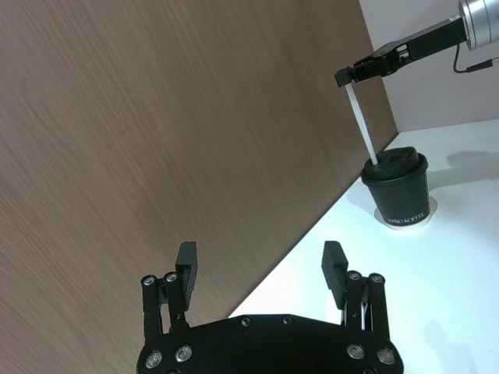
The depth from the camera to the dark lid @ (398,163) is 0.407 meters.
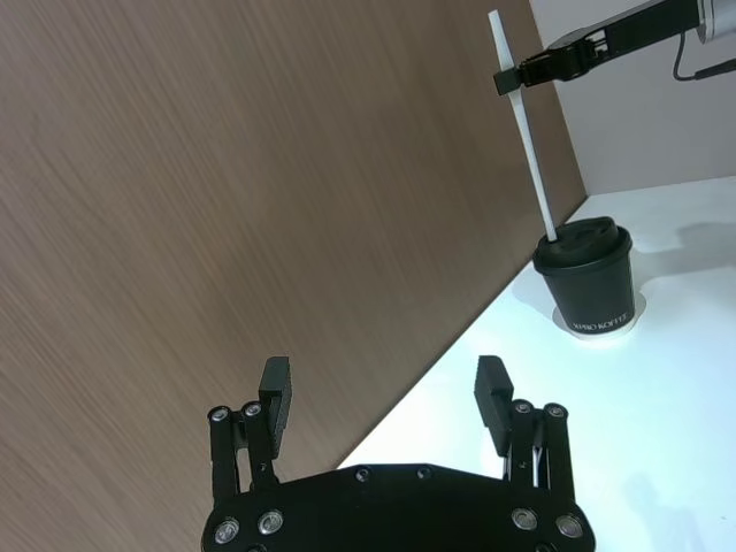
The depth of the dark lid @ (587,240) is 0.407 meters.
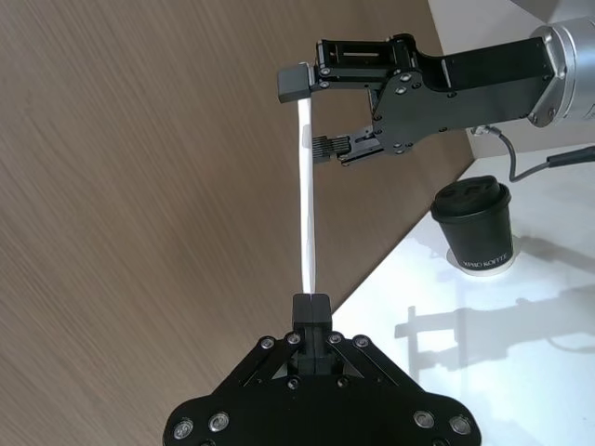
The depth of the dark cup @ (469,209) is 0.405 meters.
